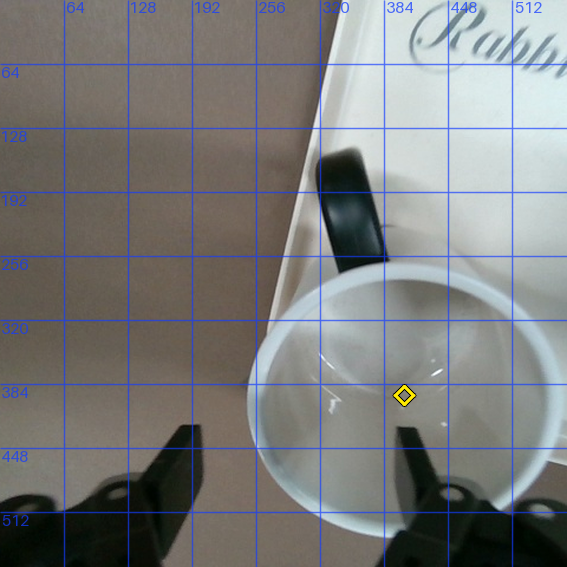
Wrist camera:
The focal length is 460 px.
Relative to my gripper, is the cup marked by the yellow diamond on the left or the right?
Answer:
Right
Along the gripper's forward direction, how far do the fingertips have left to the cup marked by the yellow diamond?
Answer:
Approximately 6.2 cm
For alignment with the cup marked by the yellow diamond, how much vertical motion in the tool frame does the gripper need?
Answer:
Up: 0.4 cm
